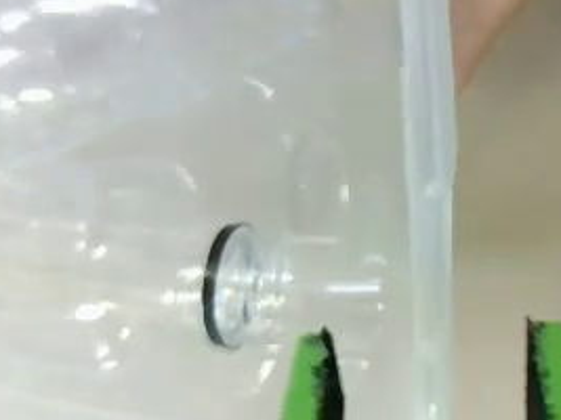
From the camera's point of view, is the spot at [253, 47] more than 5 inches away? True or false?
true
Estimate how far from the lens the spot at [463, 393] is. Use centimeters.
about 39.1 centimeters
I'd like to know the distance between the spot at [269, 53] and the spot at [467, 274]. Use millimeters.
about 150 millimeters
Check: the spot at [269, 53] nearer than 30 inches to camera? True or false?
true
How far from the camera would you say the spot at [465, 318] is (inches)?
about 14.6 inches
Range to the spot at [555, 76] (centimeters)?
about 31.1 centimeters
